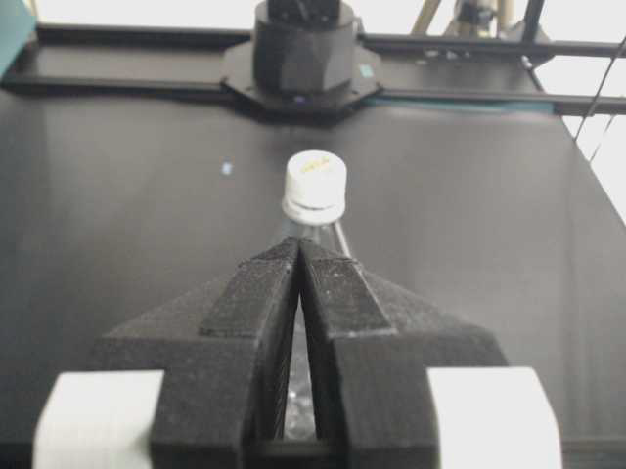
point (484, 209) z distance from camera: 513 millimeters
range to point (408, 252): 463 millimeters
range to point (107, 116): 637 millimeters
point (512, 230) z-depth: 492 millimeters
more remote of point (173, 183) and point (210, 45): point (210, 45)
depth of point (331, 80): 612 millimeters
